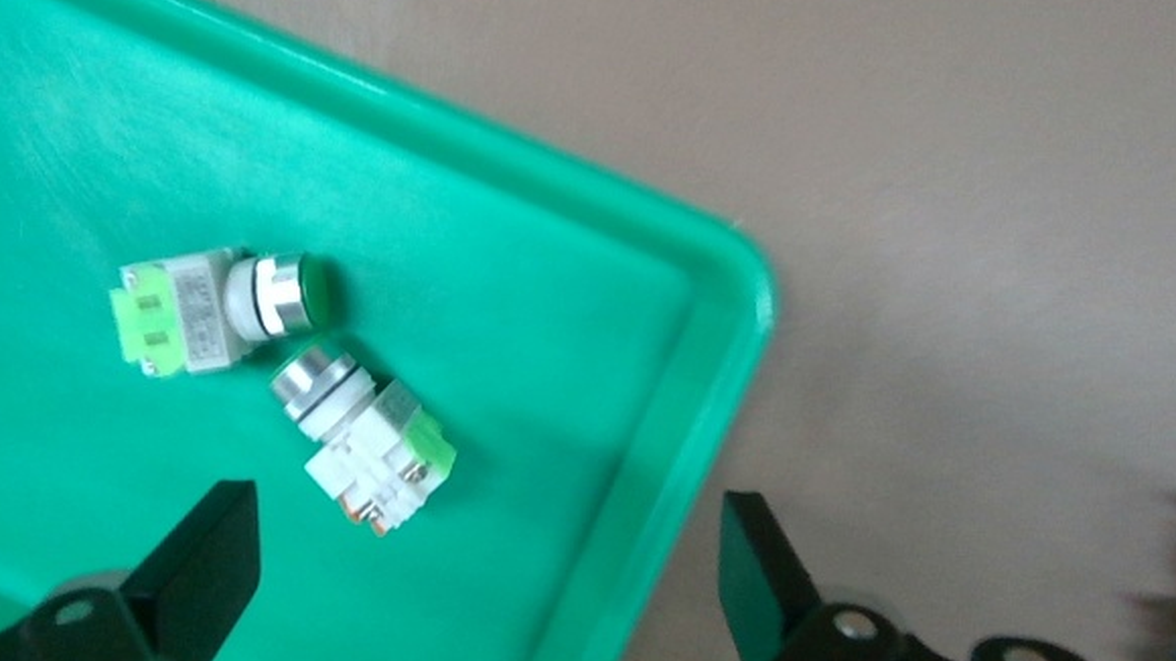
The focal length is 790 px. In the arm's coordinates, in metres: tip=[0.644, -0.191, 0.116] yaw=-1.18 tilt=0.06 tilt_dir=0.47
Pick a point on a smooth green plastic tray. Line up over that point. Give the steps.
Smooth green plastic tray: at (491, 272)
Going straight down, the gripper lands at: (513, 401)
Error right in the image ~ -0.007 m
Error up in the image ~ 0.047 m
Image right, in the arm's axes = (cos(yaw), sin(yaw)) = (cos(-1.18), sin(-1.18)) = (0.381, -0.925)
Image up, in the arm's axes = (-sin(yaw), cos(yaw)) = (0.925, 0.381)
Move = error right * image right + error up * image up = -0.007 * (0.381, -0.925) + 0.047 * (0.925, 0.381) = (0.041, 0.024) m
New position = tip + move = (0.644, -0.191) + (0.041, 0.024) = (0.685, -0.167) m
Length of the move = sqrt(0.041**2 + 0.024**2) = 0.048 m
Lined up before the move (within 0.02 m)? 0.048 >= 0.02, so no
